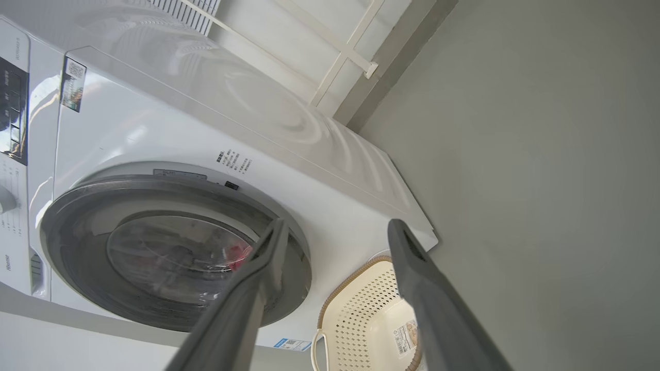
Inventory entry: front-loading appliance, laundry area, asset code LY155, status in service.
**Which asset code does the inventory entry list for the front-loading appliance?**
The asset code listed for the appliance is LY155.

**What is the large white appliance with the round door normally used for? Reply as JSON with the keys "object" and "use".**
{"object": "washing machine", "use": "washing clothes"}

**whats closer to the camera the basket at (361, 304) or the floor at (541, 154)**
The floor.

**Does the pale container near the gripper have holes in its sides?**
Yes, it does.

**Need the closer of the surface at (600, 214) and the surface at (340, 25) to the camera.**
The surface at (600, 214).

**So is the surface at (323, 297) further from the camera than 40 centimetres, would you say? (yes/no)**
Yes.

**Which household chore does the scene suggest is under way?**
Someone or something seems to be doing the laundry.

